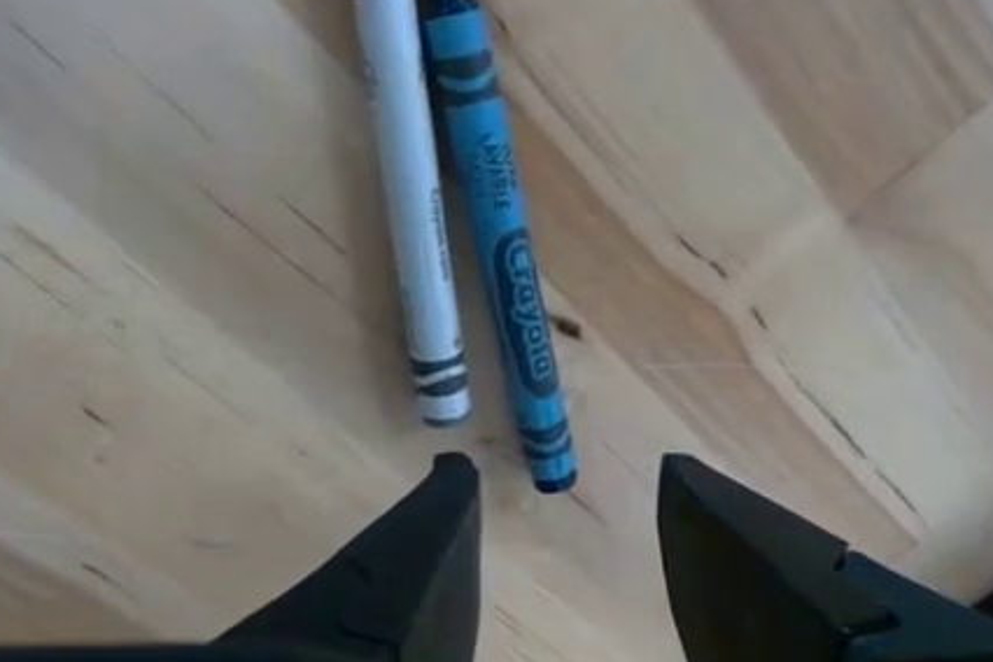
Determine whether the blue crayon at (460, 52) lies to the left or right of the gripper fingers in image coordinates.
Answer: Left
So the gripper's too close to the blue crayon at (460, 52) — which way should it move in the image, up or down?
Answer: Down
